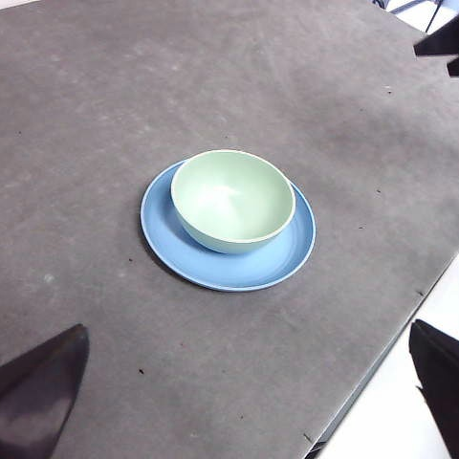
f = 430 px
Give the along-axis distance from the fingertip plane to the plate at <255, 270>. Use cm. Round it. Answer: 33cm
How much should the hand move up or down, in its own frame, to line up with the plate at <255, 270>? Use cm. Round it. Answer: 14cm down
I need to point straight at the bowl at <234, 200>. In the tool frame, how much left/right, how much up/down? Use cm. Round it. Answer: 2cm left; 8cm down
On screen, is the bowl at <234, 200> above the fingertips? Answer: yes
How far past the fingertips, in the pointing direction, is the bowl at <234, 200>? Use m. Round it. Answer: 0.41m
